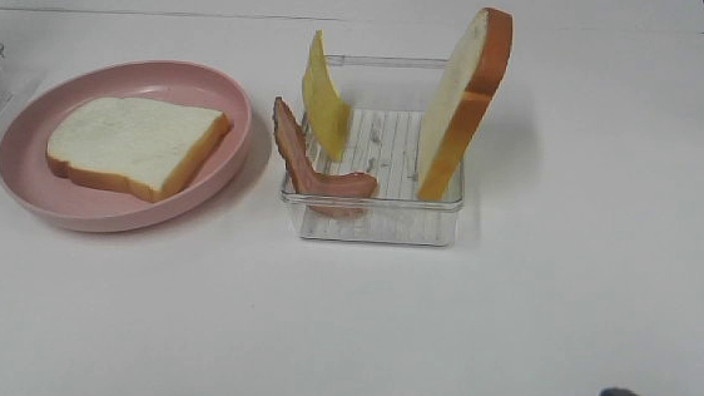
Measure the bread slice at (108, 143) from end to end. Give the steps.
True size ≈ 12.8 cm
Endpoints: (52, 134), (204, 159)
Size in the image = sqrt((204 - 52)^2 + (159 - 134)^2) = 154 px
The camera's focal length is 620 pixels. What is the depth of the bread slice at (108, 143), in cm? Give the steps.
Depth = focal length * true size / size in the image = 620 * 12.8 / 154 = 51.5 cm
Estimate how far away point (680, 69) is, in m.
0.628
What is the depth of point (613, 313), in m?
0.436
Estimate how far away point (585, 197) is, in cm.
51.2
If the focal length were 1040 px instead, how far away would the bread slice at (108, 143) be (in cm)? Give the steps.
Depth = focal length * true size / size in the image = 1040 * 12.8 / 154 = 86.4 cm
